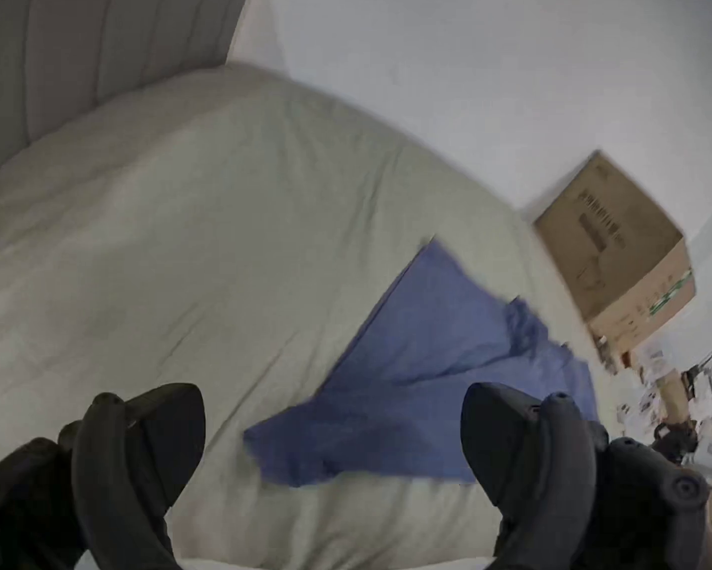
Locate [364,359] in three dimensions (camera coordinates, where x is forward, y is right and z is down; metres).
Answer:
(0.308, 0.011, 0.082)

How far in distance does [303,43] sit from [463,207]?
0.779 meters

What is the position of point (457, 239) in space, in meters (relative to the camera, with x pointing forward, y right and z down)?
(0.602, 0.227, -0.097)

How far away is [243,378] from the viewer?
0.765 feet

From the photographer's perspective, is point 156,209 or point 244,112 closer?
point 156,209

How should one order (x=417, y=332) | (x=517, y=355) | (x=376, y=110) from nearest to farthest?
(x=417, y=332), (x=517, y=355), (x=376, y=110)

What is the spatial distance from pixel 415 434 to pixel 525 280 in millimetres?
595

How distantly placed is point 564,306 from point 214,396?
975mm

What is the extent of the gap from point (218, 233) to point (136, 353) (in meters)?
0.171

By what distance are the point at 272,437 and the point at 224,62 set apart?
42.17 inches

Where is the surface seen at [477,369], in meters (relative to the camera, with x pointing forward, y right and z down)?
(0.378, 0.176, 0.123)

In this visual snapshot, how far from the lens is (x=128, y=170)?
0.284m

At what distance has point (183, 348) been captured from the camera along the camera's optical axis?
0.219m

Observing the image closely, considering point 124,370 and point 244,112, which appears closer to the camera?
point 124,370

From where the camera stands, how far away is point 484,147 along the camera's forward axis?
0.981 metres

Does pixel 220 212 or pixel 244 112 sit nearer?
pixel 220 212

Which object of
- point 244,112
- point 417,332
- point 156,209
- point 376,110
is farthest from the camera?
point 376,110

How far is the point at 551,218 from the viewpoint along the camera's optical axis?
1108 mm

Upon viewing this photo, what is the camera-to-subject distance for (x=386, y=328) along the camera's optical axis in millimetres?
349

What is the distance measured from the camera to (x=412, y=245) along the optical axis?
1.612ft

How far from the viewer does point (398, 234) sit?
1.607 feet

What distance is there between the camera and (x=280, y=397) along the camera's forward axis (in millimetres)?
240

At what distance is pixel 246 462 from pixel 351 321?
0.192 meters
